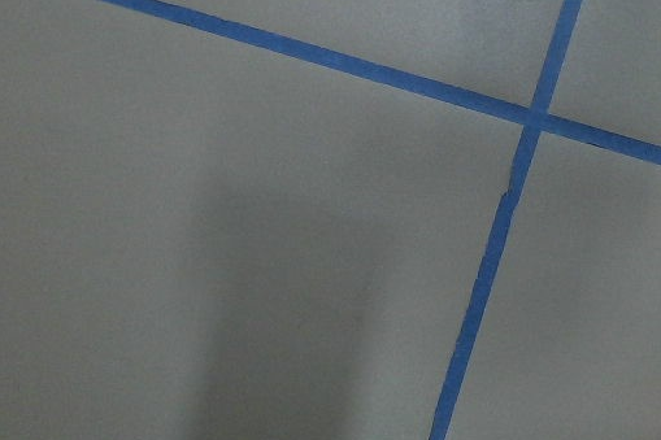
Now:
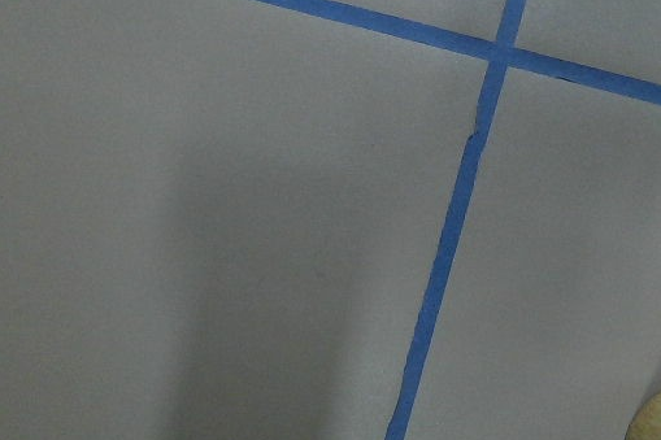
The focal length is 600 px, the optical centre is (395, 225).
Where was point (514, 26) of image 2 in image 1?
[548, 94]
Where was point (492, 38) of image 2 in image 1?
[527, 104]
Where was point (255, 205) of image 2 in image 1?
[300, 251]
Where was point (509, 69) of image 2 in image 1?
[543, 133]
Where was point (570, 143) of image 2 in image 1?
[597, 203]
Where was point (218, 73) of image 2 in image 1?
[271, 127]
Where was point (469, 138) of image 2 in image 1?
[503, 195]
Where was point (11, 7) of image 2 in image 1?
[80, 59]
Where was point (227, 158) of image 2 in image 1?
[276, 207]
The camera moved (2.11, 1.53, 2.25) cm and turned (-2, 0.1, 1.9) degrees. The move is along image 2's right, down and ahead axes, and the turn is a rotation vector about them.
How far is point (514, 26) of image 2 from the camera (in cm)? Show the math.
Match in image 1: (548, 94)
Lens distortion: small
Corrected for the turn = (548, 94) rotated by (2, -0.1, -1.9) degrees = (543, 67)
Disparity in y = 67 - 26 = 41 px
Pixels from centre = 67 - 225 = -158 px
Depth = (focal length * move down - pixels from centre * move ahead) / disparity = (600 * 1.53 - (-158) * 2.25) / 41 = (918 - (-355.5)) / 41 = 1273.5 / 41 = 31.1 cm
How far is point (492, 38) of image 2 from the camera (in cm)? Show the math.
Match in image 1: (527, 104)
Lens distortion: small
Corrected for the turn = (527, 104) rotated by (2, -0.1, -1.9) degrees = (522, 78)
Disparity in y = 78 - 38 = 40 px
Pixels from centre = 78 - 225 = -147 px
Depth = (focal length * move down - pixels from centre * move ahead) / disparity = (600 * 1.53 - (-147) * 2.25) / 40 = (918 - (-330.75)) / 40 = 1248.75 / 40 = 31.2 cm
